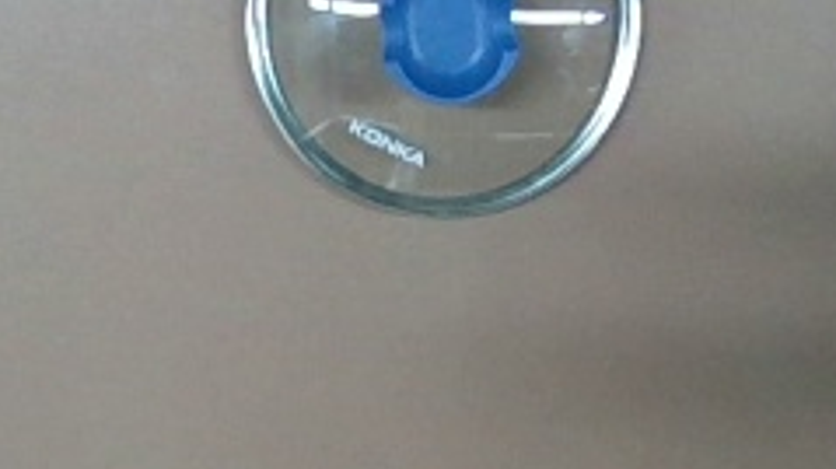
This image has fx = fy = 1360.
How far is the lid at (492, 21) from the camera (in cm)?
60.0
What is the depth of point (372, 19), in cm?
60.3
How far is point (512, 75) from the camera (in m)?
0.608
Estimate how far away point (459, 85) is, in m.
0.549
